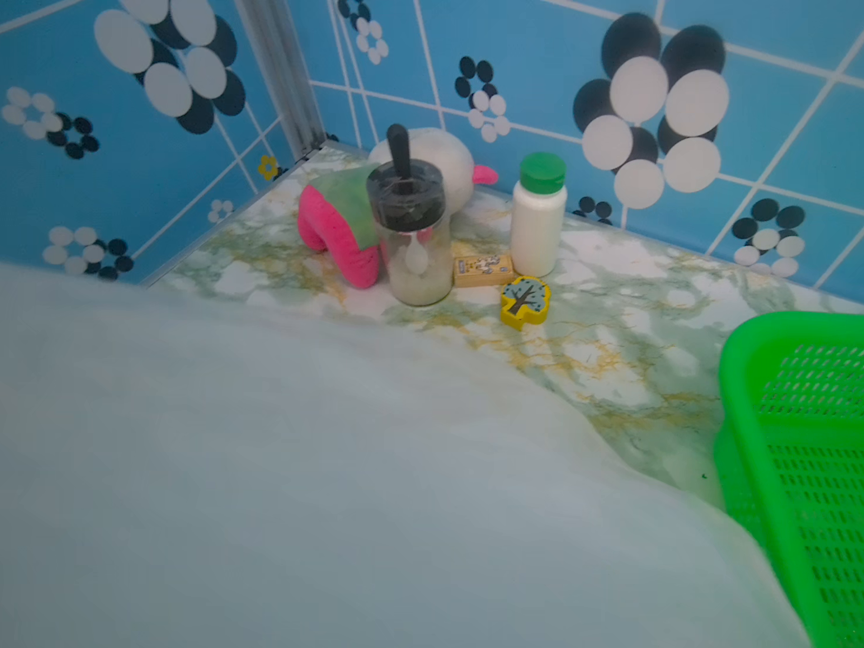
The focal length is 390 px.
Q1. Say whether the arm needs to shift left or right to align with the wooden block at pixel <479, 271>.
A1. Confirmed: left.

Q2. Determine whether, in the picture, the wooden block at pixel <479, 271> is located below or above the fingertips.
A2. The wooden block at pixel <479, 271> appears above the fingertips in the picture.

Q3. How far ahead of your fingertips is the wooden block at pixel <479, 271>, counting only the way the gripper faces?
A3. The wooden block at pixel <479, 271>: 13.1 inches.

